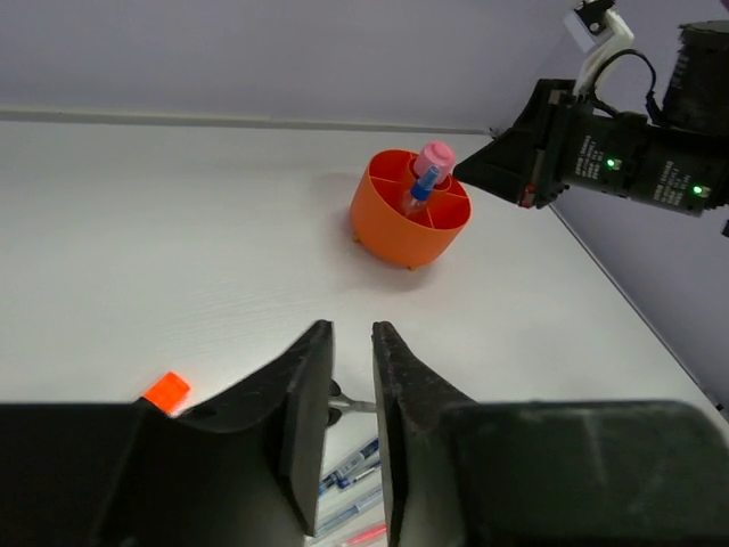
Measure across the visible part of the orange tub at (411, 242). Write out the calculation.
Actual size ≈ 13.5 cm
Edge pixels: (360, 182), (452, 239)
Size in the image = √((452 − 360)² + (239 − 182)²) = 108 px
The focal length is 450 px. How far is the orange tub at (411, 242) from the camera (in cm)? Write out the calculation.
Depth = focal length × actual size ÷ size in the image = 450 × 13.5 ÷ 108 = 56.2 cm
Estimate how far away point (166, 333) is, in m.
0.430
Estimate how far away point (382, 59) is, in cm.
72.9
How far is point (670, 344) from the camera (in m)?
0.776
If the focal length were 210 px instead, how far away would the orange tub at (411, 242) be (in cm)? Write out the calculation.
Depth = focal length × actual size ÷ size in the image = 210 × 13.5 ÷ 108 = 26.2 cm
